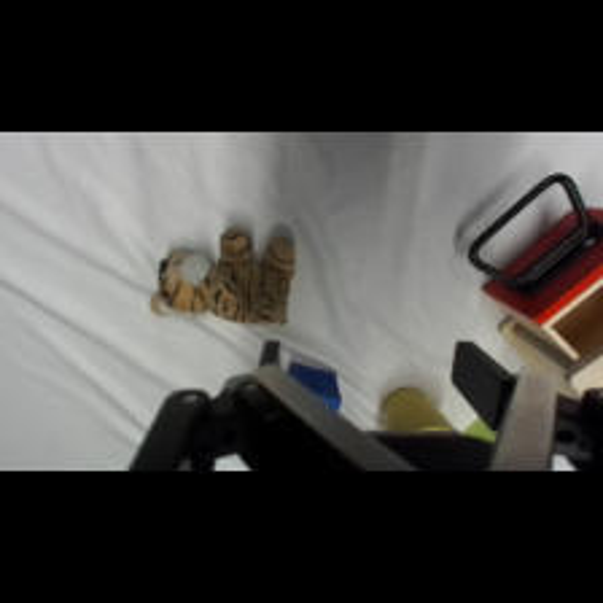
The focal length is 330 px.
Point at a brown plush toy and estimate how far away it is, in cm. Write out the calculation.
Position in the image: (240, 289)
Edge pixels: (163, 268), (289, 281)
Apparent size = sqrt((289 - 163)**2 + (281 - 268)**2) = 127 px
True size ~ 12.7 cm
Depth = focal length * true size / apparent size = 330 * 12.7 / 127 = 33.0 cm
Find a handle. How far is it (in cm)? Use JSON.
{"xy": [585, 222], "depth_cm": 28.7}
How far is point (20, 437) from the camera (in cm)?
42.2
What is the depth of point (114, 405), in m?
0.41
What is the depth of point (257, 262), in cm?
33.0
